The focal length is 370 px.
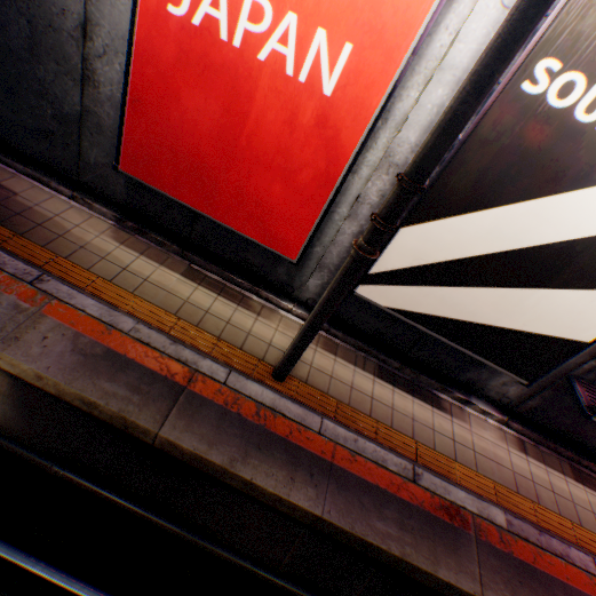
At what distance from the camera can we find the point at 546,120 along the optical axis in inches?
127

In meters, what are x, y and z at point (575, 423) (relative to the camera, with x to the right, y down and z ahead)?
(4.44, 2.00, 6.16)

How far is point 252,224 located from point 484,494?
4803mm

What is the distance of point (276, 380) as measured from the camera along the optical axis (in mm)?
5060

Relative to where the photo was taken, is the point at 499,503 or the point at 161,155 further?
the point at 499,503

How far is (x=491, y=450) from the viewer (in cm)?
589

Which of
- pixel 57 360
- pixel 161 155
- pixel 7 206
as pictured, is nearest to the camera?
pixel 57 360

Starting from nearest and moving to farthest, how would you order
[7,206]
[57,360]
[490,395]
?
[57,360] < [7,206] < [490,395]

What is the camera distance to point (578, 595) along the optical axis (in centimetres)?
485

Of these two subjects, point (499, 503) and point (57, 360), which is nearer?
point (57, 360)

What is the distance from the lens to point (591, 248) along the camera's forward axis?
12.5 ft

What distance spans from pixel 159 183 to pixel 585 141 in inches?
178

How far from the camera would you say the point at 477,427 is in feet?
20.0

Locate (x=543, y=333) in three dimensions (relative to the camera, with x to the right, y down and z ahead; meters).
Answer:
(2.94, 0.41, 4.54)

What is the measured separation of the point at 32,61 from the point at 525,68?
19.3ft

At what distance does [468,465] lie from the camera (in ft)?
18.0

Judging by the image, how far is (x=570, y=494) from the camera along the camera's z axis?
5948 millimetres

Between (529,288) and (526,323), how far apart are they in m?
0.50

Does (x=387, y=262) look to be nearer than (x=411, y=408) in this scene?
Yes

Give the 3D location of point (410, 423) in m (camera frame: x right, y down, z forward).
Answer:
(1.63, 1.83, 5.56)

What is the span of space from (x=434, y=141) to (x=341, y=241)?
244 cm

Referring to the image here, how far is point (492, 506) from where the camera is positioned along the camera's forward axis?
204 inches

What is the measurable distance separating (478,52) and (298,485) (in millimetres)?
4945
